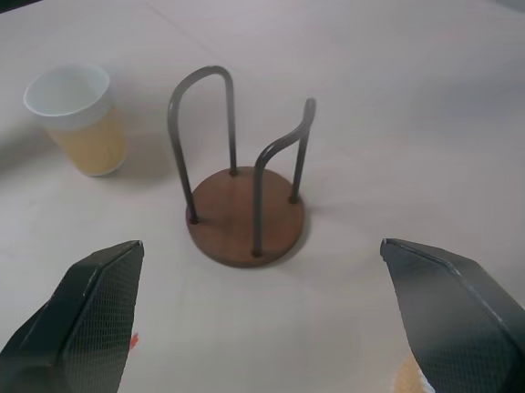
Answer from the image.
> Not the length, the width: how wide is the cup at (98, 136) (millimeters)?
Around 64mm.
